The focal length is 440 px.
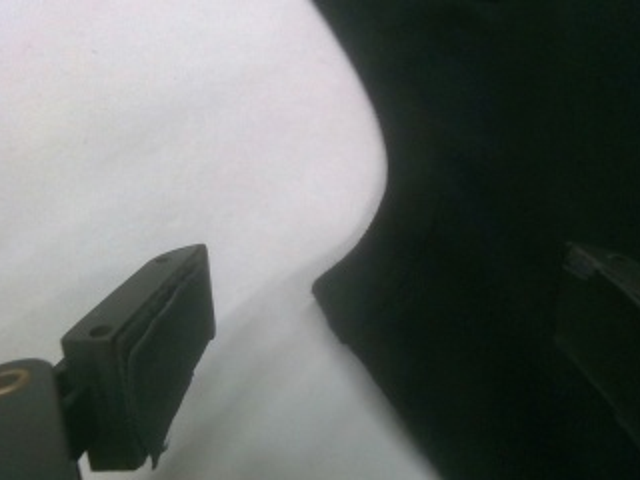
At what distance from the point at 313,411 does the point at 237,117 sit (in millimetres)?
100

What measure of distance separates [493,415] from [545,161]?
9.8cm

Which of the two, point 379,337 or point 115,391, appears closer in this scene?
point 115,391

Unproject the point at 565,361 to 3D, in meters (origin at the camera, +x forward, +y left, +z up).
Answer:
(0.123, -0.071, -0.035)

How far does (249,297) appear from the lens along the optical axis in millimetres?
129

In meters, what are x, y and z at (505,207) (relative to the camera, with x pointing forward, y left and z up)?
(0.153, -0.066, 0.012)

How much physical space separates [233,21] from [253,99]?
0.039m

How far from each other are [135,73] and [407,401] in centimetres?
14.3

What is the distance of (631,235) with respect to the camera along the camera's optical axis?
157 mm

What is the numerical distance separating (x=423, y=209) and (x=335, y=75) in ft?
0.209

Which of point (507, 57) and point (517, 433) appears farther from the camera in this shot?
point (507, 57)

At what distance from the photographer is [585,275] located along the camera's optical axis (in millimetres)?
85

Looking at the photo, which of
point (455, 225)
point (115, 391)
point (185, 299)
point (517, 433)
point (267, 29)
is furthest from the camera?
point (267, 29)

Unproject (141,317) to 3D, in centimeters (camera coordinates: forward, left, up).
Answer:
(7.1, 2.9, -1.2)

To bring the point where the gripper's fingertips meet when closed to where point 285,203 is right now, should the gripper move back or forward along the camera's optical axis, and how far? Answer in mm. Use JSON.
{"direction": "forward", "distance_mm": 30}

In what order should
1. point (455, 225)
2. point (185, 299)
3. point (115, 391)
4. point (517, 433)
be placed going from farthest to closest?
point (455, 225)
point (517, 433)
point (185, 299)
point (115, 391)

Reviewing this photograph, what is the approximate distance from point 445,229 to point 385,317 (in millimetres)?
38

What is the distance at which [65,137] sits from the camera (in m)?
0.142

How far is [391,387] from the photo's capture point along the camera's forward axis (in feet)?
0.407

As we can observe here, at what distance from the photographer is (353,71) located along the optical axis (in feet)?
0.556

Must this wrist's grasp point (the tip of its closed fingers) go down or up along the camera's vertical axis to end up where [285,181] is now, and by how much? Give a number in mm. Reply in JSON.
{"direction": "up", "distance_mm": 27}

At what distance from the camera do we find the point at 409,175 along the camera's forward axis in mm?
153

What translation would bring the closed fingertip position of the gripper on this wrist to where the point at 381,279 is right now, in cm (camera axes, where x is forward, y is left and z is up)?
(2.4, -0.4, -0.5)

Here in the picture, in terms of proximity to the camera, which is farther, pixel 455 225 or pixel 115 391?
pixel 455 225

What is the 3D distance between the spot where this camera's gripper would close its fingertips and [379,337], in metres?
0.027

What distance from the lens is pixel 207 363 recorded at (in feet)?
0.393

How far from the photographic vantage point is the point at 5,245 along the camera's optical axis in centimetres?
12.6
